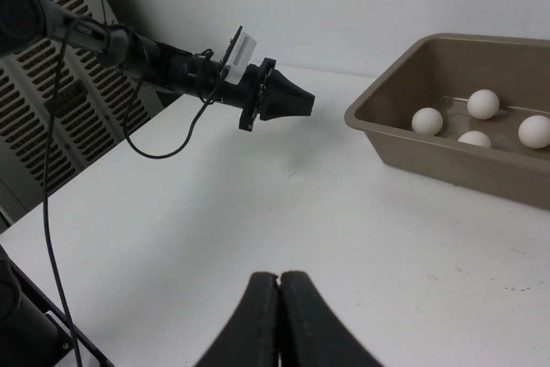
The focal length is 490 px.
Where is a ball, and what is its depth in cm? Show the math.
Pixel: (484, 100)
Edge pixels: (483, 89), (483, 119)
Span in the image = 119 - 89 = 30 px
True span: about 3.9 cm
Depth = focal length * true span / span in the image = 490 * 3.9 / 30 = 63.7 cm
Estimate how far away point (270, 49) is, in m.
0.987
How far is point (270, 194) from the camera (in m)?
0.704
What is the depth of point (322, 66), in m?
0.918
